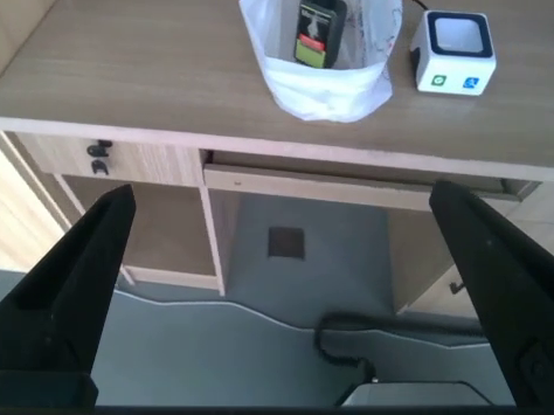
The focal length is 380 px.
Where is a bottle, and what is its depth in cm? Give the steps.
Pixel: (321, 18)
Edge pixels: (298, 28), (341, 32)
Span in pixels = √((341 − 298)² + (32 − 28)²) = 43 px
Physical span ≈ 6.1 cm
Distance from the camera = focal length × physical span ÷ span in pixels = 380 × 6.1 ÷ 43 = 53.9 cm
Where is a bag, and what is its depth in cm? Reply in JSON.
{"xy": [337, 94], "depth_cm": 46.6}
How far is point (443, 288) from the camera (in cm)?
88.1
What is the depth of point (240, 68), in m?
0.587
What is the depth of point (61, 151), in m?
0.597
